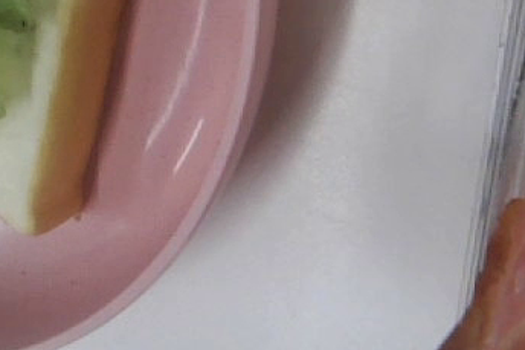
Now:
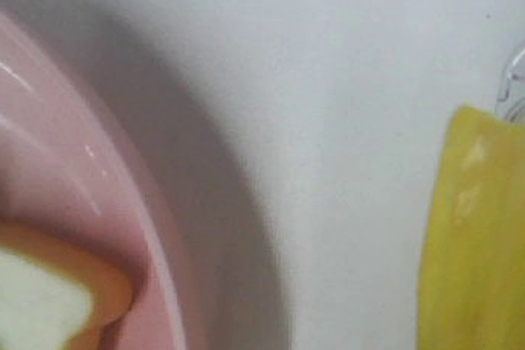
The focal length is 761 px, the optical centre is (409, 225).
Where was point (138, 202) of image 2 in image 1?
out of view
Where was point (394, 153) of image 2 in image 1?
out of view
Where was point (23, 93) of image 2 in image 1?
out of view
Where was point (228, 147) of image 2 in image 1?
out of view
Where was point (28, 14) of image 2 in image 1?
out of view
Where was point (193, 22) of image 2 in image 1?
out of view
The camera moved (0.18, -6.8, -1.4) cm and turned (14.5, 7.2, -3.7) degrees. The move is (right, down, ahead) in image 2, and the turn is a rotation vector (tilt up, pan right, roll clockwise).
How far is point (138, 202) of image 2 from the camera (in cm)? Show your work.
In image 1: out of view, so can't triangulate
Depth by eye ~ 15.3 cm
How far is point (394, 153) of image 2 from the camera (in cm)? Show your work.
In image 1: out of view, so can't triangulate
Depth by eye ~ 18.5 cm
